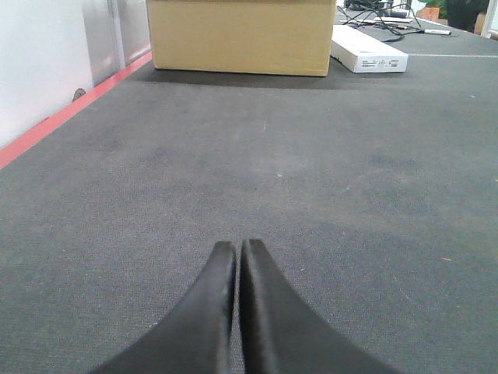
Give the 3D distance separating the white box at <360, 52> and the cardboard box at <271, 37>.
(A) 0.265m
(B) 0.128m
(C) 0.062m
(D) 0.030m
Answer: (A)
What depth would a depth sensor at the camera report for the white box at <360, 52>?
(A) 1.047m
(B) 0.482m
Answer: (A)
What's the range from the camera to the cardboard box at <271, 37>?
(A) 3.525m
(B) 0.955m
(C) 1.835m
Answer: (B)
